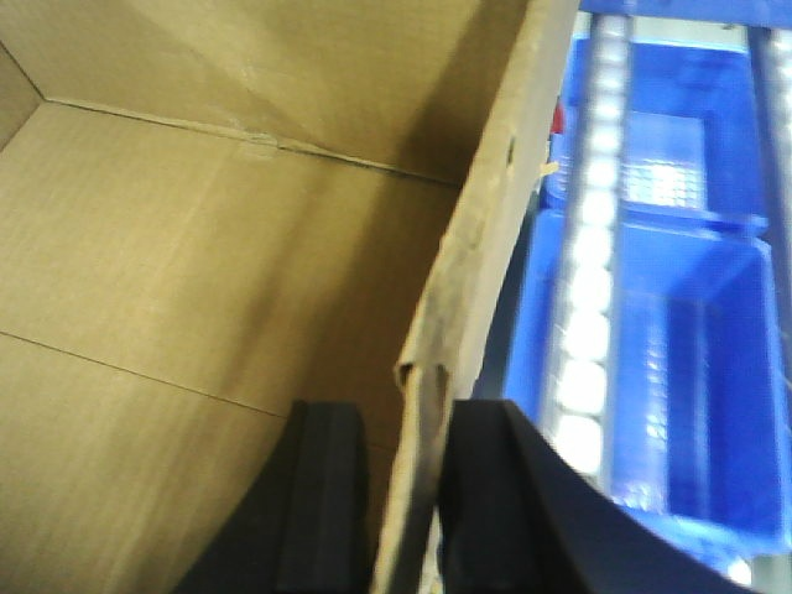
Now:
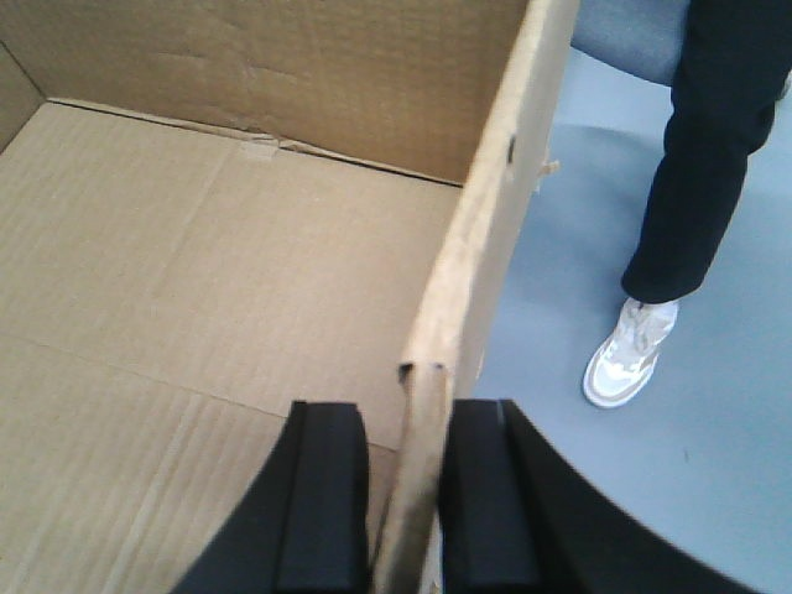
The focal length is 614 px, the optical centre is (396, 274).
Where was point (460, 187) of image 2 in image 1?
[459, 187]
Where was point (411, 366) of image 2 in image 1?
moved
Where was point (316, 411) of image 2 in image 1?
on the gripper
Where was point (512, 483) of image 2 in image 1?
on the gripper
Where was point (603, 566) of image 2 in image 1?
on the gripper
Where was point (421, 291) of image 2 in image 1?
[420, 290]
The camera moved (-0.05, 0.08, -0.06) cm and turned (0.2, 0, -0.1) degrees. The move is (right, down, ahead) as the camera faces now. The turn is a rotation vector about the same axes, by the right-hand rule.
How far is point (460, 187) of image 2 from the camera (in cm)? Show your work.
Same point in image 1: (459, 187)
Lens distortion: small
With the camera's turn undone = (459, 187) rotated by (-0.2, 0, 0.1) degrees = (459, 189)
Parallax in y = 189 - 187 = 2 px, too small to triangulate
Depth by eye ≈ 34.3 cm
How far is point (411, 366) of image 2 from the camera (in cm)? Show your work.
Same point in image 1: it moved, so can't triangulate
Depth by eye ≈ 10.3 cm
